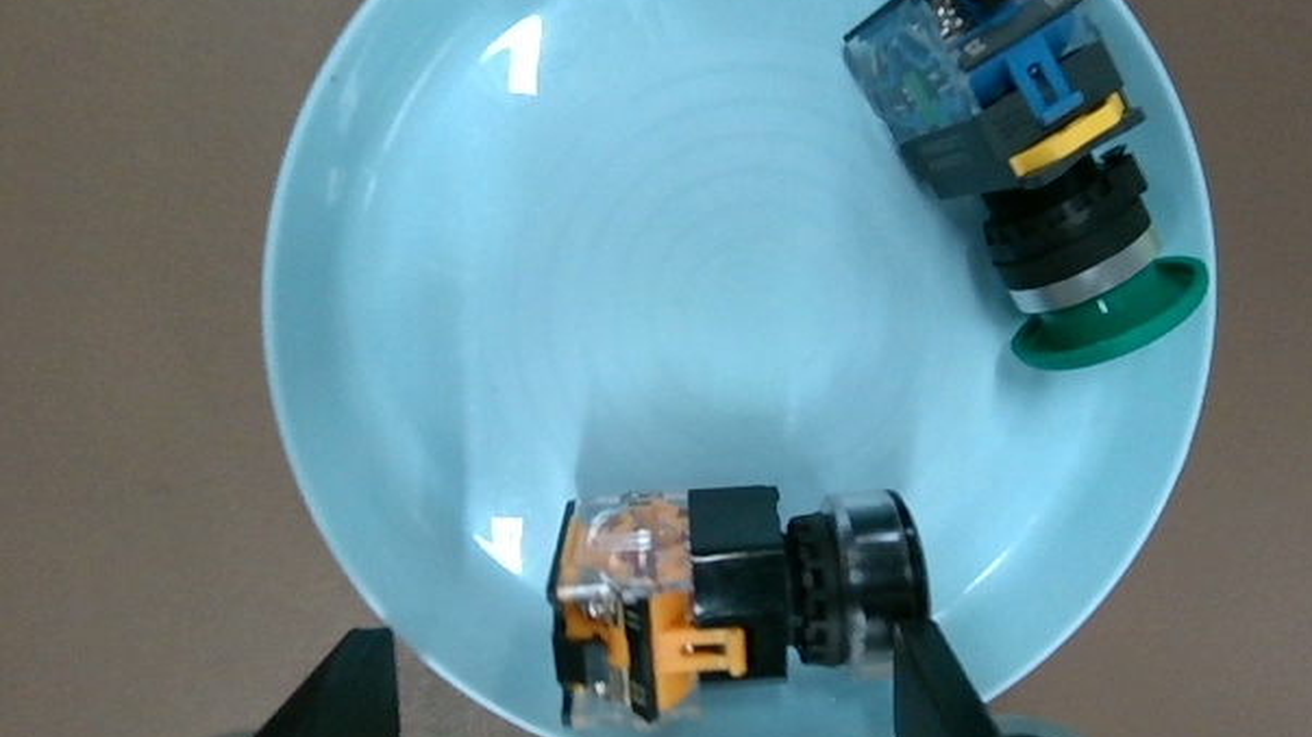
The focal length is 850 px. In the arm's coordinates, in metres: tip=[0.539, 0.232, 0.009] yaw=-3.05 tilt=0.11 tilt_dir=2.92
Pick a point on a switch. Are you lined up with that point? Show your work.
Switch: at (719, 605)
Spot straight below the gripper: (650, 642)
Gap right in the picture ≈ 0.011 m
Gap up in the picture ≈ 0.015 m
Picture right, in the arm's axes = (cos(yaw), sin(yaw)) = (cos(-3.05), sin(-3.05)) = (-0.996, -0.091)
Picture up, in the arm's axes = (-sin(yaw), cos(yaw)) = (0.091, -0.996)
Move = gap right × picture right + gap up × picture up = 0.011 × (-0.996, -0.091) + 0.015 × (0.091, -0.996) = (-0.010, -0.016) m
New position = tip + move = (0.539, 0.232) + (-0.010, -0.016) = (0.529, 0.216) m
Distance to move = √((-0.010)² + (-0.016)²) = 0.019 m
Lined up (within 0.02 m)? 0.019 < 0.02, so yes
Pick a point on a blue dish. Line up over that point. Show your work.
Blue dish: at (719, 229)
Spot straight below the gripper: (650, 642)
Gap right in the picture ≈ 0.017 m
Gap up in the picture ≈ 0.080 m
Picture right, in the arm's axes = (cos(yaw), sin(yaw)) = (cos(-3.05), sin(-3.05)) = (-0.996, -0.091)
Picture up, in the arm's axes = (-sin(yaw), cos(yaw)) = (0.091, -0.996)
Move = gap right × picture right + gap up × picture up = 0.017 × (-0.996, -0.091) + 0.080 × (0.091, -0.996) = (-0.010, -0.081) m
New position = tip + move = (0.539, 0.232) + (-0.010, -0.081) = (0.529, 0.151) m
Distance to move = √((-0.010)² + (-0.081)²) = 0.082 m
Already lined up (within 0.02 m)? 0.082 ≥ 0.02, so no
